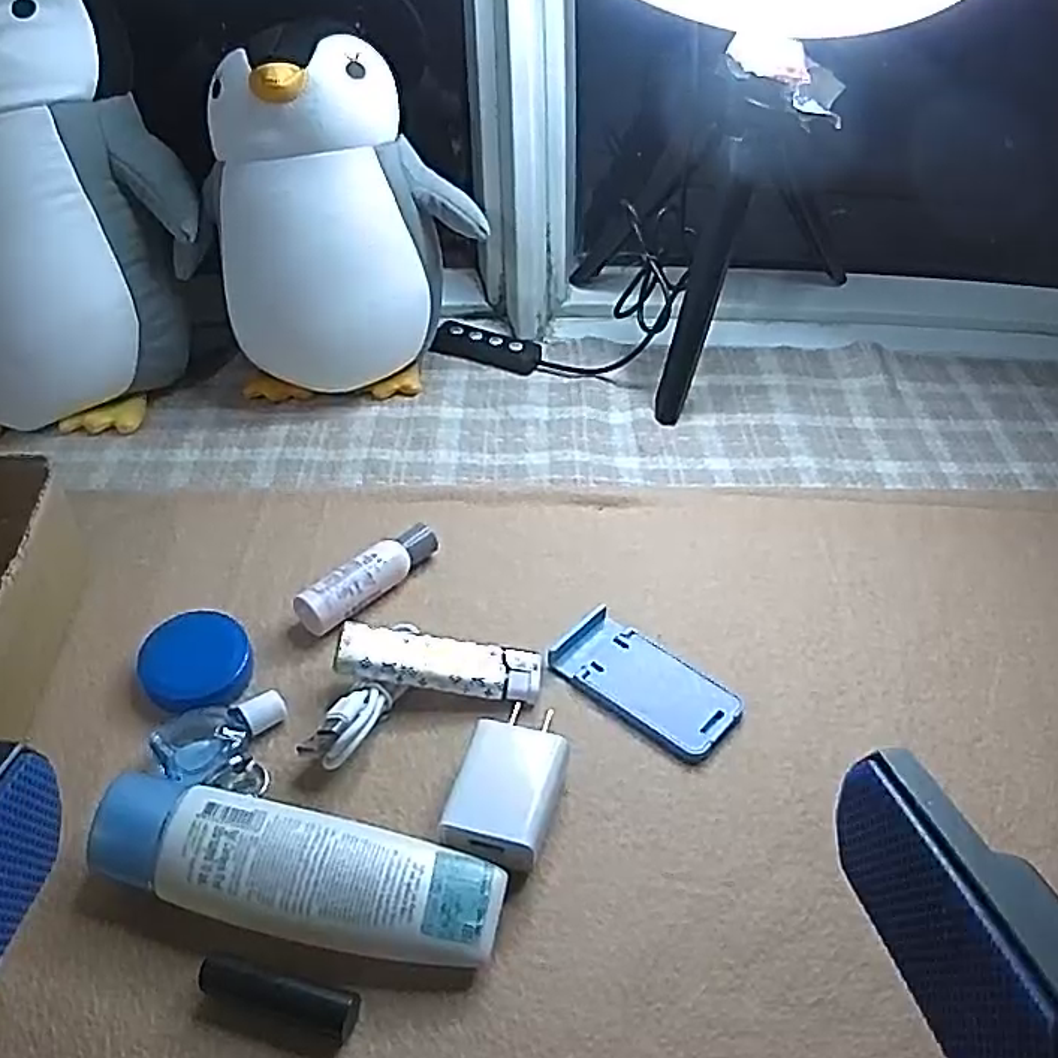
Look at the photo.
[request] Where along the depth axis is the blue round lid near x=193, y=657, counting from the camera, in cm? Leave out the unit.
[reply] 37.3
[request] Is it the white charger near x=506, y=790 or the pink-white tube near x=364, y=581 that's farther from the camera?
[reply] pink-white tube
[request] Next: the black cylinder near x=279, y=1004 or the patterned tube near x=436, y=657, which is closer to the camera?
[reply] black cylinder
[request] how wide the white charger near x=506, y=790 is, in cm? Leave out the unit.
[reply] 3.6
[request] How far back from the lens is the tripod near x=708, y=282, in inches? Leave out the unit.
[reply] 18.6
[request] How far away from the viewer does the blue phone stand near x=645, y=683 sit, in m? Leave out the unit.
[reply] 0.361
